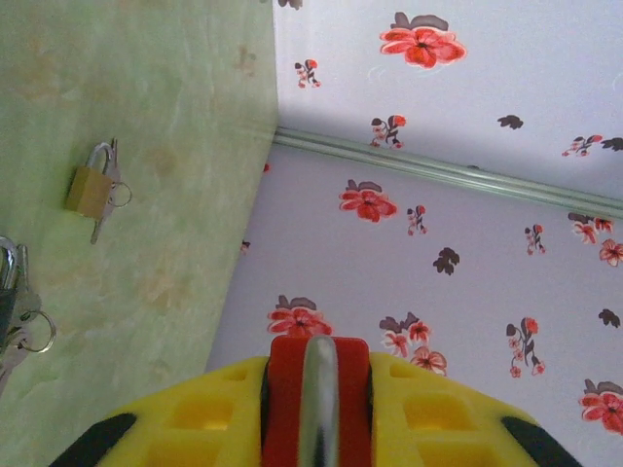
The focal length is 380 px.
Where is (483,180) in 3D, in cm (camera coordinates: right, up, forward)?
(35.3, 10.8, 78.2)

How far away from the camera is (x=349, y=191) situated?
30.87 inches

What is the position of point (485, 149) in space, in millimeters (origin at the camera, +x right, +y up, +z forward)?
(329, 159, 720)

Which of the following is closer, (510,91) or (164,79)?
(164,79)

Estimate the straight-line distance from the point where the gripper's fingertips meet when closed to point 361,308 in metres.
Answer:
0.635

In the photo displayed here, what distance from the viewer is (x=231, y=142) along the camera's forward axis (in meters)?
0.476

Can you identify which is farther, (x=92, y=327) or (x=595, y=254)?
(x=595, y=254)

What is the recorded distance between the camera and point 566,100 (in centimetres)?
57.2

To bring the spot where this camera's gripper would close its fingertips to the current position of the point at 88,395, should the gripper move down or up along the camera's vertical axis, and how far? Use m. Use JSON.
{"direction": "down", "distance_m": 0.083}

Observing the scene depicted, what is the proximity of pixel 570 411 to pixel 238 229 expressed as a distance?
67.1cm

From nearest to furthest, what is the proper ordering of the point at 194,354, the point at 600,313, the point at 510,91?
the point at 194,354, the point at 510,91, the point at 600,313

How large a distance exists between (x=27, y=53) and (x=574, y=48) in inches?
23.25

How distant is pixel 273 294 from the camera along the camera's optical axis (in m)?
0.711

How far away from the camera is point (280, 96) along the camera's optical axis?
704 mm

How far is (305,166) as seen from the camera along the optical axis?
0.795 metres

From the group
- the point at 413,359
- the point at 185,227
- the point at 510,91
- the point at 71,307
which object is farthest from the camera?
the point at 413,359

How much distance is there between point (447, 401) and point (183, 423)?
0.159 ft

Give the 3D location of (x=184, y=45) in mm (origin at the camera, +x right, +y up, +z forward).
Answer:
(-97, 144, 290)

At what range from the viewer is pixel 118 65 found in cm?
21.6

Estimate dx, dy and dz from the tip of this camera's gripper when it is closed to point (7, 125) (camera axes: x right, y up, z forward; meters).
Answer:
(-0.124, 0.073, 0.058)

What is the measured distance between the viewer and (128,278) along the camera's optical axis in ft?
0.938

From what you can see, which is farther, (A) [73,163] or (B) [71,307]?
(B) [71,307]

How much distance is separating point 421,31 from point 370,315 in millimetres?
471

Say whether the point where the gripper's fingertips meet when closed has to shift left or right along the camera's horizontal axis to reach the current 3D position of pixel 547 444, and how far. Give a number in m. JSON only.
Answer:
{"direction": "right", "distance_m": 0.034}

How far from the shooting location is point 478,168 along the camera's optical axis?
78.2 centimetres

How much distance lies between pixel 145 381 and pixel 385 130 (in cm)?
58.4
